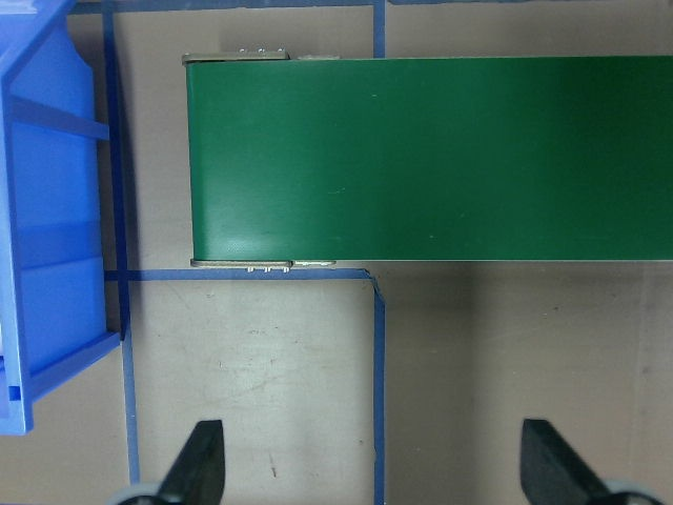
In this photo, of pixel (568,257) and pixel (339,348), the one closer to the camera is pixel (568,257).
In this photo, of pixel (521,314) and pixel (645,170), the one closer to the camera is pixel (645,170).
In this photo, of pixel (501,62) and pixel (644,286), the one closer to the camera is pixel (501,62).
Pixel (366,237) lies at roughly 15 in from the camera.
